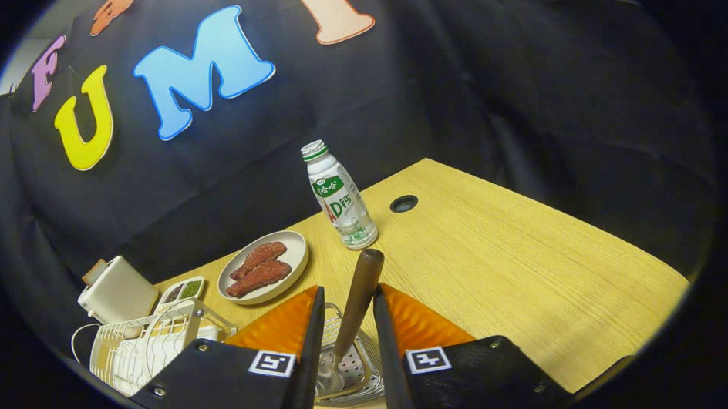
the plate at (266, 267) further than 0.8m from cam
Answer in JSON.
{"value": false}
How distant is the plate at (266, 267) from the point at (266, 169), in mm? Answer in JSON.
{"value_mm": 300}
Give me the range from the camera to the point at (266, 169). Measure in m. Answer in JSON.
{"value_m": 0.595}
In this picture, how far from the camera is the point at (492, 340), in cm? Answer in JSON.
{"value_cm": 7.2}
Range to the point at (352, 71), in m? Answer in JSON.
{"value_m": 0.545}
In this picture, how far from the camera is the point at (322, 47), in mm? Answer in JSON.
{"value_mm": 507}
